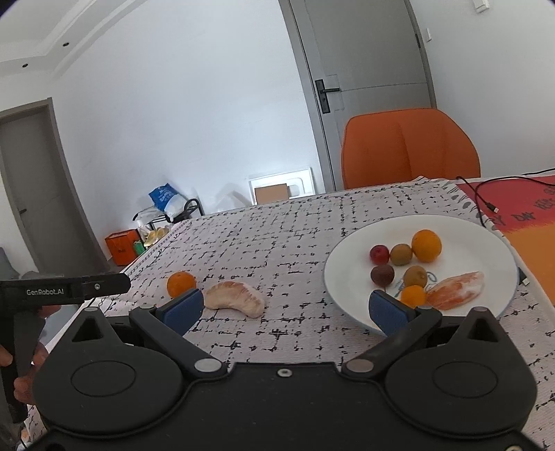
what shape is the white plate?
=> the white plate is round.
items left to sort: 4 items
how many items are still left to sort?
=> there are 4 items left to sort.
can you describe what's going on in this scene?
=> a speckled table stands in a white-walled room with grey doors, and there's a plate of fruit-like items on it with a couple more items beside the plate. an orange chair is tucked behind the table, and black gripper parts show along the bottom and left edges.
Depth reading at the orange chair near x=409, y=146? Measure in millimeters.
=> 749 millimetres
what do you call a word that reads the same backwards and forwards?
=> it's called a palindrome.
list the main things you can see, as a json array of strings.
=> ["speckled table", "white plate", "round orange items", "dark red round items", "brownish oblong items", "orange chair", "grey doors", "black cable", "black gripper"]
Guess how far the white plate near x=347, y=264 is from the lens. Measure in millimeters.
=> 286 millimetres
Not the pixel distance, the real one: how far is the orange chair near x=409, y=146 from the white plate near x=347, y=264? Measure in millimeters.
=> 652 millimetres
